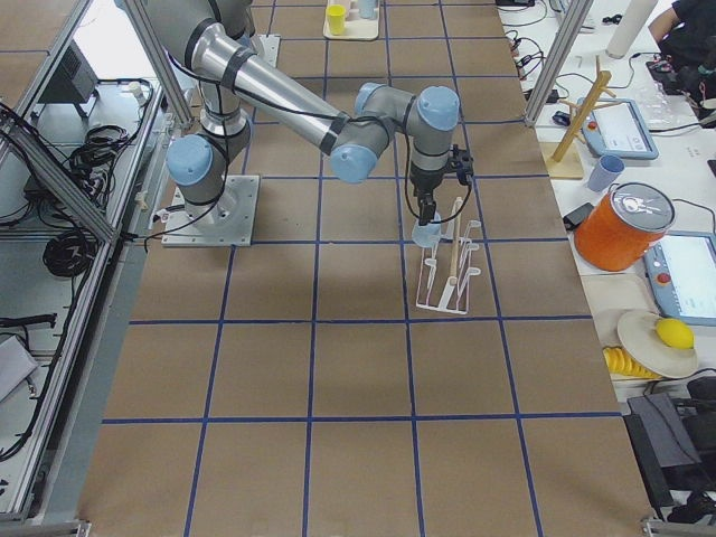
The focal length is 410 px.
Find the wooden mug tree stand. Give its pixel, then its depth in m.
(565, 152), 1.420 m
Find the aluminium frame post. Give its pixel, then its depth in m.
(573, 21), 1.100 m
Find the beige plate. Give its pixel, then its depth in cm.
(640, 339), 107.1 cm
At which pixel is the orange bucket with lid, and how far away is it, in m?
(615, 228), 1.078 m
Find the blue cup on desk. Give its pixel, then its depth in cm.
(609, 167), 130.7 cm
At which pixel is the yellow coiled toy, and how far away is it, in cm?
(618, 361), 104.1 cm
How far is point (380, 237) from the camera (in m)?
1.19
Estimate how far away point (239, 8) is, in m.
0.78
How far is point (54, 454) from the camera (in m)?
1.64
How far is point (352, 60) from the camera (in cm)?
158.5
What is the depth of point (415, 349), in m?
1.02
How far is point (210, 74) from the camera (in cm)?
70.7
